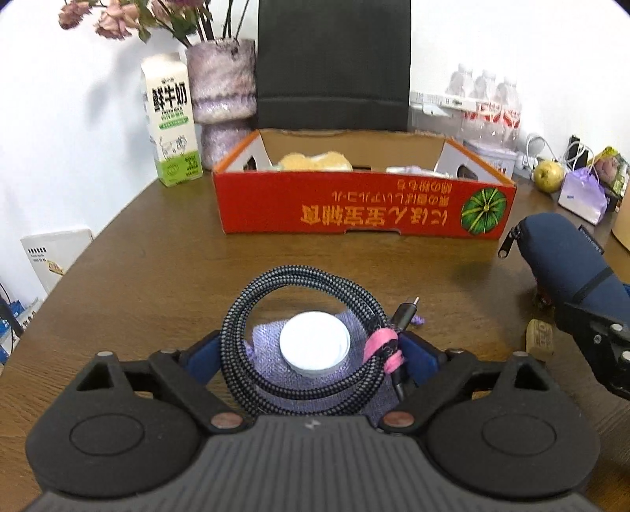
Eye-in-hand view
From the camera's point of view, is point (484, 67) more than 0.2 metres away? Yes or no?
Yes.

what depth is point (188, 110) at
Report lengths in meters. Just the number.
0.407

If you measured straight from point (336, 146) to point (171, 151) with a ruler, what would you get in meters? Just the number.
0.278

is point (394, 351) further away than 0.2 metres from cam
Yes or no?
No.

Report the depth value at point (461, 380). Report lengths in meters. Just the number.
0.075

